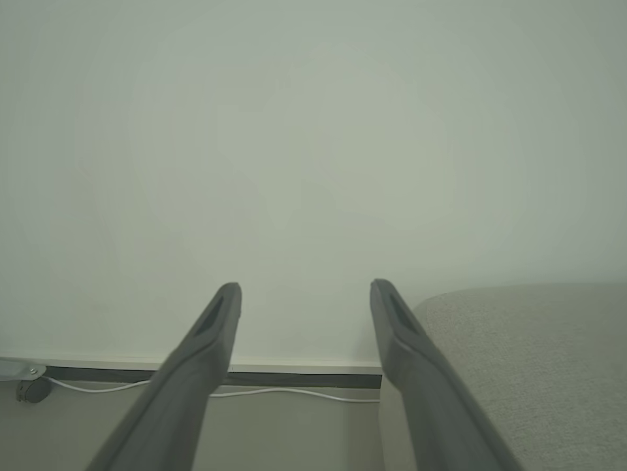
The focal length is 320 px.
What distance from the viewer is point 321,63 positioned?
44.7 cm

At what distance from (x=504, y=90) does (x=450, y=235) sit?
0.219 m

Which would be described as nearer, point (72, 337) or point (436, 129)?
point (436, 129)

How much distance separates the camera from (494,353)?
0.309 metres

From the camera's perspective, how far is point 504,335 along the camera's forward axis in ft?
1.076

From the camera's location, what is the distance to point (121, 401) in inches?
26.23

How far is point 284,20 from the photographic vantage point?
1.407 feet

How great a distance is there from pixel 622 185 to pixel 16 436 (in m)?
1.195

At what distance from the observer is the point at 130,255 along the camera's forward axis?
58.6cm

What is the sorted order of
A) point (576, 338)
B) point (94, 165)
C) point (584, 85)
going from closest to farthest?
point (576, 338) → point (584, 85) → point (94, 165)

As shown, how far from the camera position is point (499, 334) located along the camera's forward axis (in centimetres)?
33.0

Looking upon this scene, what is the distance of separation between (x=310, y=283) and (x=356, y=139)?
0.873ft

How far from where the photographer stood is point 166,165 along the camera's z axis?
1.683ft

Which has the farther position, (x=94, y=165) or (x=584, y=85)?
(x=94, y=165)

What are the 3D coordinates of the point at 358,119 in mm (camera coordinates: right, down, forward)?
(63, -165, 475)

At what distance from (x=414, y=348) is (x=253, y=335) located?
2.062 feet

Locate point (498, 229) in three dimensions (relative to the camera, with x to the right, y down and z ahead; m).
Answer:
(0.302, -0.009, 0.536)

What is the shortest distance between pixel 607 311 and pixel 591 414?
0.163 meters

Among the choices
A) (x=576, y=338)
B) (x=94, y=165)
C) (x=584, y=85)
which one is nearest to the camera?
(x=576, y=338)

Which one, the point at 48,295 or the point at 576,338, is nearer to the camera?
the point at 576,338

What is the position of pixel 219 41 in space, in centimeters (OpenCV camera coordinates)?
(-12.7, -25.9, 44.1)

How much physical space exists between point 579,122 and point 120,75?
0.649 metres

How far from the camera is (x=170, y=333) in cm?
66.7
